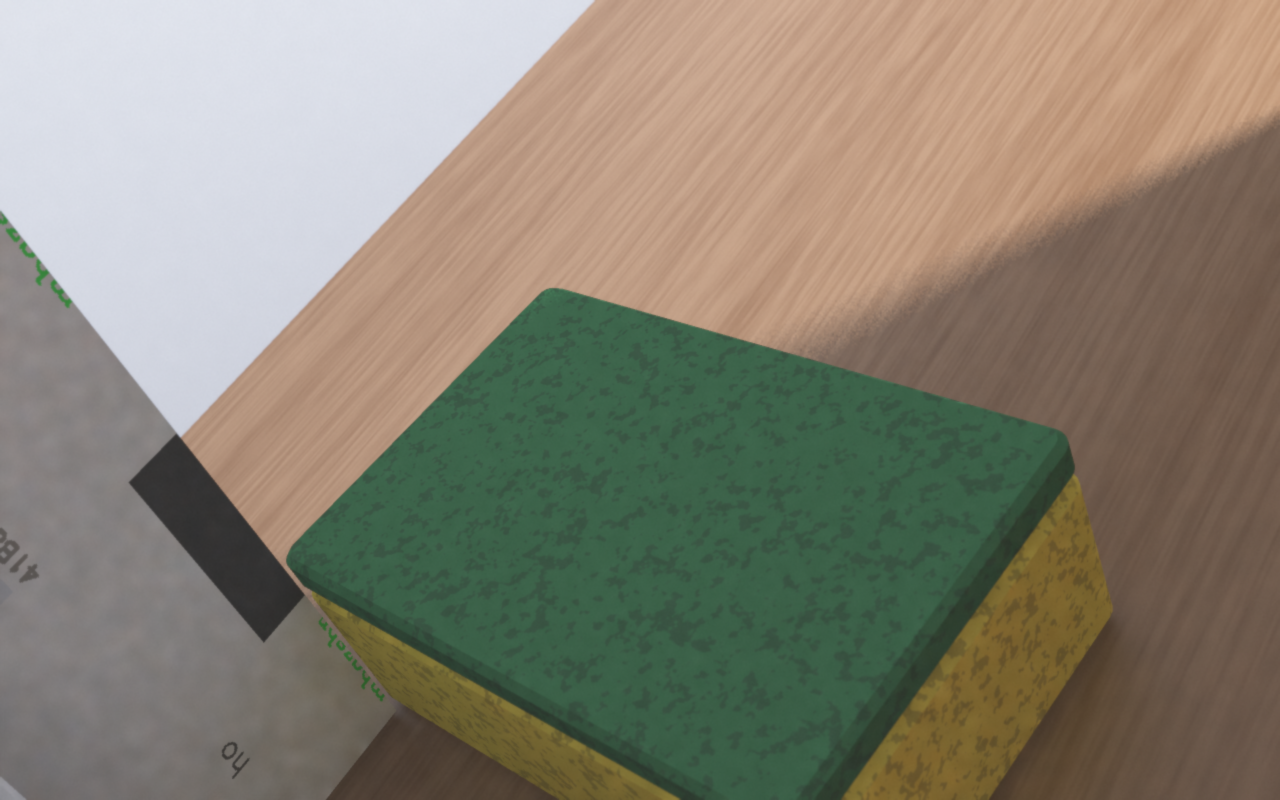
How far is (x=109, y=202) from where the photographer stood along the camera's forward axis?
1.571ft

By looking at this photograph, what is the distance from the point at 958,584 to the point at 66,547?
0.100 m

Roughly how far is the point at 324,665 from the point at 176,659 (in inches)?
0.94

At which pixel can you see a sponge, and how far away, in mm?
(712, 569), 175 mm

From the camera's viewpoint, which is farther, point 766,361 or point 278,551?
point 278,551

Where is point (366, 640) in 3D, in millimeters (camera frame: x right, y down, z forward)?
(-36, 32, 205)

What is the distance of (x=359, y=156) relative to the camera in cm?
55.1

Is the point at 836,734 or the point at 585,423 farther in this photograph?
the point at 585,423

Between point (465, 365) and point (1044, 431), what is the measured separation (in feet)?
0.428

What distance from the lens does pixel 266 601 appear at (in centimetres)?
20.1

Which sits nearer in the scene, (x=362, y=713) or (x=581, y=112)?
(x=362, y=713)

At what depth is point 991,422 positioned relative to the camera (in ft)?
0.576

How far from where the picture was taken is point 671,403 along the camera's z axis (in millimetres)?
198

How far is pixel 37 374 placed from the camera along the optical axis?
0.171 m

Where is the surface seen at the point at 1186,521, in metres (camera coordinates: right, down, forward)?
(0.069, 0.015, 0.197)

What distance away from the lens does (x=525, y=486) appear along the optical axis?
197mm

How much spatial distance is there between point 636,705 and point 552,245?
5.70 inches

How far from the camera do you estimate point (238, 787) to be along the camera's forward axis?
20.3 centimetres
